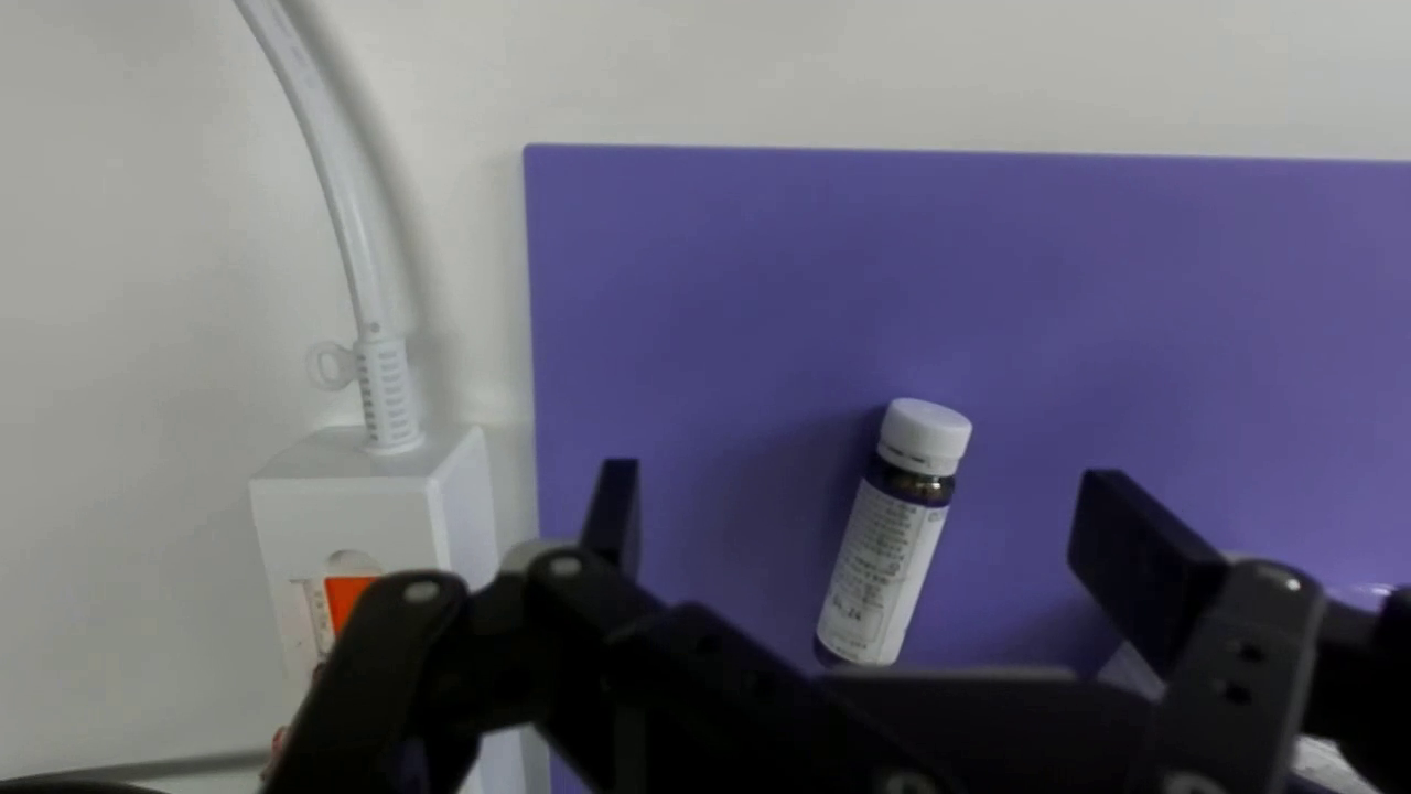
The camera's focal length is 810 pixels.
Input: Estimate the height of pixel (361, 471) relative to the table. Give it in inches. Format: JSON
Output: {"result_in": 1.3}
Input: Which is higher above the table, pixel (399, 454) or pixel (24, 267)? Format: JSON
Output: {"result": "pixel (399, 454)"}
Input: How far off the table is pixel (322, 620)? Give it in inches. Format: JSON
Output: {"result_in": 1.5}
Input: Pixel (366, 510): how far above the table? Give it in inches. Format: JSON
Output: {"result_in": 1.6}
